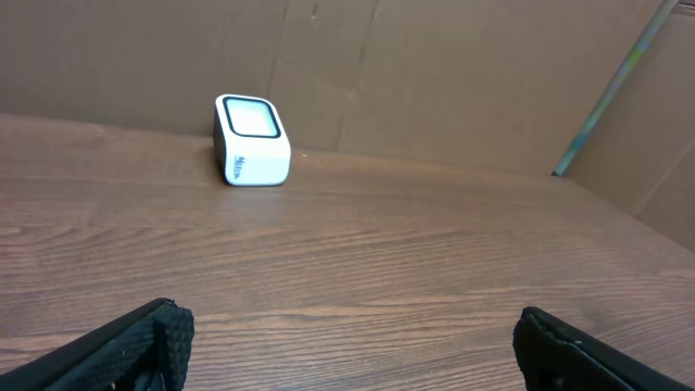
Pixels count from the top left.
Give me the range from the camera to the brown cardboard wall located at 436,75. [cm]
I'd say 67.9cm.
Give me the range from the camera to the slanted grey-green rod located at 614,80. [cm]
I'd say 87.5cm.
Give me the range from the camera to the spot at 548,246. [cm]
I'd say 58.7cm.
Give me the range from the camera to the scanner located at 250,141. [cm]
I'd say 46.0cm.
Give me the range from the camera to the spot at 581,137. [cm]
I'd say 94.7cm.
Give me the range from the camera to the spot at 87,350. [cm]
I'd say 6.5cm.
